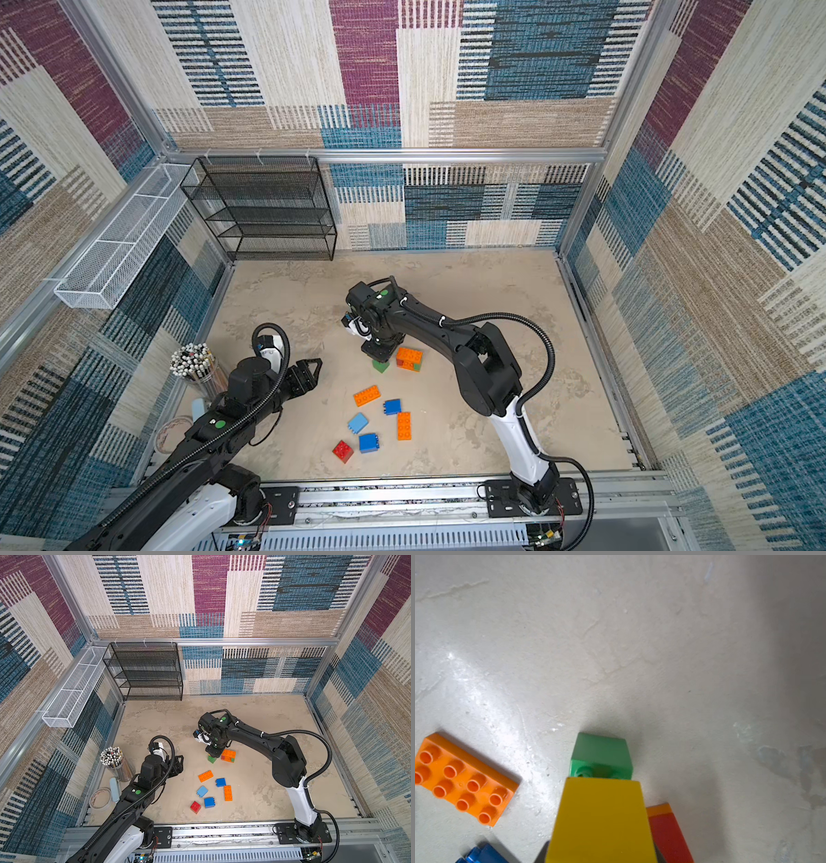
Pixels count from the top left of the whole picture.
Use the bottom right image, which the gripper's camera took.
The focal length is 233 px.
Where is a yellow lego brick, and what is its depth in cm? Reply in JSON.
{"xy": [602, 824], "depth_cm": 8.2}
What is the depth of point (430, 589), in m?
0.131
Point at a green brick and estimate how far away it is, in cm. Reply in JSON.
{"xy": [601, 753], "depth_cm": 13.1}
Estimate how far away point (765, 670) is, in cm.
14.1
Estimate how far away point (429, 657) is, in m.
0.141
